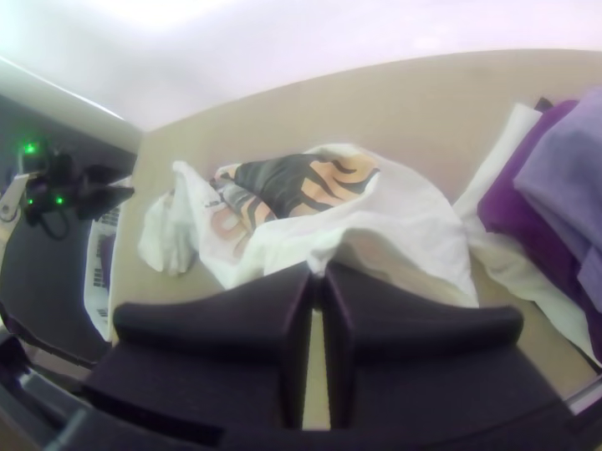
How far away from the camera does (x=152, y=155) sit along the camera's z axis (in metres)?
0.714

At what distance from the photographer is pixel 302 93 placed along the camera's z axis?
43.9cm

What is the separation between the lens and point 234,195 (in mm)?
361

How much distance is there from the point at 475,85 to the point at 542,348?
323 mm

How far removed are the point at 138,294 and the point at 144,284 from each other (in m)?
0.046

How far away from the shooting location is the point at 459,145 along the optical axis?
0.942 feet

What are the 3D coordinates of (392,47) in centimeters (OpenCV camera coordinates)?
(16.8, -32.9, 43.9)

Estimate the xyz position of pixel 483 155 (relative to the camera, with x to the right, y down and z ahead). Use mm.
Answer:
(205, -74, 269)

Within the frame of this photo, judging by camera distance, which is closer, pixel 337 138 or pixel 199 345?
pixel 199 345

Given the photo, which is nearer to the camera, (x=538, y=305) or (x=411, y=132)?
(x=538, y=305)

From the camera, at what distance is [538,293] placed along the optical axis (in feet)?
0.625

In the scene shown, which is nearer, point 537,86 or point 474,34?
point 537,86

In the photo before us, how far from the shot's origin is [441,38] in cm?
38.2

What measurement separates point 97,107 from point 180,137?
2.189 feet

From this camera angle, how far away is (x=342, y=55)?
49.5cm

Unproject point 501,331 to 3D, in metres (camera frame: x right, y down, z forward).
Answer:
(0.032, 0.019, 0.037)

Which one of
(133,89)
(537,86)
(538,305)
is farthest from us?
(133,89)

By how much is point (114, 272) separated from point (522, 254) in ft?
3.104

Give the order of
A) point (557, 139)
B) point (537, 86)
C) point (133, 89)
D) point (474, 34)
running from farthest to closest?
point (133, 89), point (474, 34), point (537, 86), point (557, 139)

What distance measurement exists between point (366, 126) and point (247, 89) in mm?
455

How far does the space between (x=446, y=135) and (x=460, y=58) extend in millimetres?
125

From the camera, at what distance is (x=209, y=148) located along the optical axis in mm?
553

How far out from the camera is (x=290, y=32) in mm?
458
